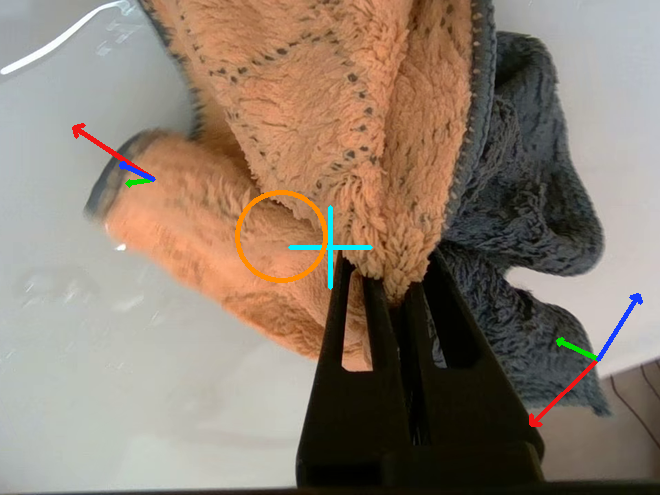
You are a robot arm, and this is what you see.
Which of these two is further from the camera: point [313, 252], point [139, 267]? point [139, 267]
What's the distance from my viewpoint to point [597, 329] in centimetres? 19.7
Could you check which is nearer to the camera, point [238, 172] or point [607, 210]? point [238, 172]
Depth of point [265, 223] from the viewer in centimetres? 12.7
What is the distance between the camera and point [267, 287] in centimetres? 14.1
